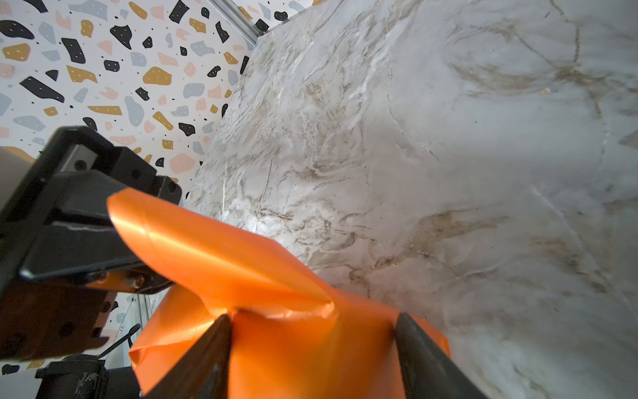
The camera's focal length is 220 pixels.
Q: Please say distance from gripper finger tip until the orange paper at 313,346. Report lengths in inches. Digits only.
A: 1.0
